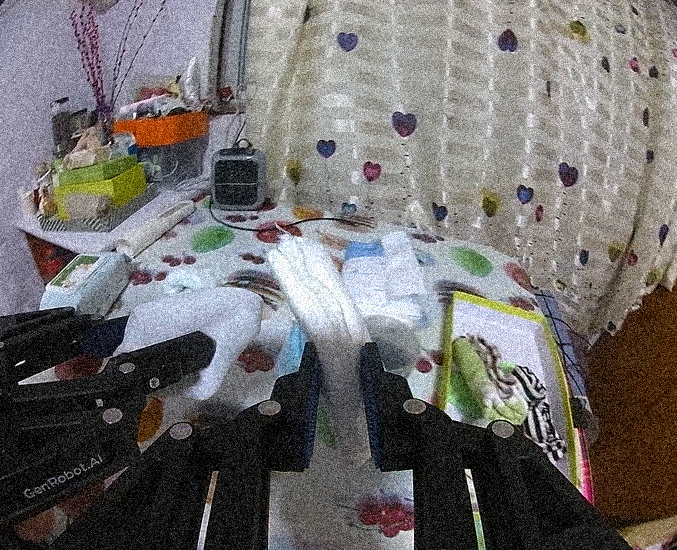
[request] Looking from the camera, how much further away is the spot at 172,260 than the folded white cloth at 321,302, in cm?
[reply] 30.6 cm.
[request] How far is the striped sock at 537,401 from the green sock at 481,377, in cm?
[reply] Somewhere around 9.8 cm.
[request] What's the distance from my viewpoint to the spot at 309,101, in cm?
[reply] That's 59.4 cm.
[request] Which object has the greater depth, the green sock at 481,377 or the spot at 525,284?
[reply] It's the spot at 525,284.
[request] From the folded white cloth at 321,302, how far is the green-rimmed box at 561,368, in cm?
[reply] Looks like 32.7 cm.
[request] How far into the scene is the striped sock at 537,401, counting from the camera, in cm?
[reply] Maybe 22.7 cm.
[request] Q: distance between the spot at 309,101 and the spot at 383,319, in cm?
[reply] Best guess: 56.6 cm.
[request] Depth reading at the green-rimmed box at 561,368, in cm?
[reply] The camera is 25.8 cm from the green-rimmed box at 561,368.
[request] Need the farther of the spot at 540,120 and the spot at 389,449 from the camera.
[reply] My answer is the spot at 540,120.
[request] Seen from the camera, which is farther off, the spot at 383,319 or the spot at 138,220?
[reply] I think the spot at 138,220.
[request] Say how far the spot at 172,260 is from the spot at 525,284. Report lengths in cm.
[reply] I get 62.4 cm.
